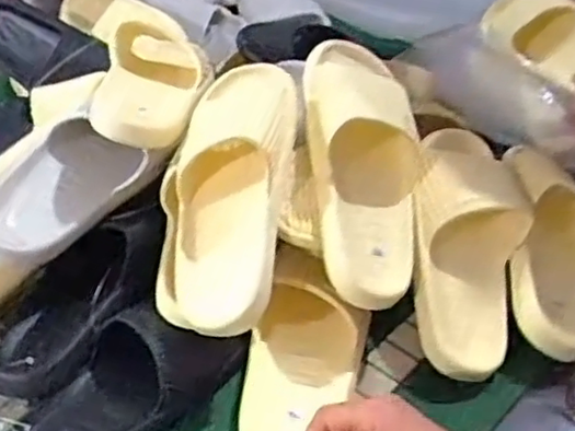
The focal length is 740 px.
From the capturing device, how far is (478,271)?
0.67 meters

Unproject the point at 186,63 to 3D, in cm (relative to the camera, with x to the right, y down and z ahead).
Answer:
(-11.6, -17.5, 84.9)

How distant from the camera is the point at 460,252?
66.4 centimetres

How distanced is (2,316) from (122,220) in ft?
0.49

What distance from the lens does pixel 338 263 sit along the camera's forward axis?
62.7 centimetres

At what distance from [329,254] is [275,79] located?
16.3cm

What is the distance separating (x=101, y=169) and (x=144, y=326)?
0.583 ft

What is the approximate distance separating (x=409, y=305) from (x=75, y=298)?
31.9 centimetres

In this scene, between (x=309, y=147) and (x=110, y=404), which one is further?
(x=309, y=147)

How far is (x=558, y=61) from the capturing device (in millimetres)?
984

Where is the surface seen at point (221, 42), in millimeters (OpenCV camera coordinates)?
(-85, -226, 958)

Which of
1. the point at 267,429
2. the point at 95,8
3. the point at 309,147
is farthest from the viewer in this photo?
the point at 95,8

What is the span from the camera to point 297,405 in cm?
61.6

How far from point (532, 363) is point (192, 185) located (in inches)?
13.10

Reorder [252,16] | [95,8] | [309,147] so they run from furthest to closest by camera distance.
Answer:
1. [252,16]
2. [95,8]
3. [309,147]

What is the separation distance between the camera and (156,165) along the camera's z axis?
2.286 feet

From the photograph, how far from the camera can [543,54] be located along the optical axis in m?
0.98

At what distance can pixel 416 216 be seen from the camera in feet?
2.17

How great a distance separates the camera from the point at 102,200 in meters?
0.73

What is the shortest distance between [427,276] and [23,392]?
0.36 metres

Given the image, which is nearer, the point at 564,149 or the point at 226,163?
the point at 226,163

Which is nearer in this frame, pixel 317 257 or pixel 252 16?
pixel 317 257

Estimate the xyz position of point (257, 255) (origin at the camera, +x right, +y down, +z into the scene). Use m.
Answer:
(-0.025, 0.033, 0.615)
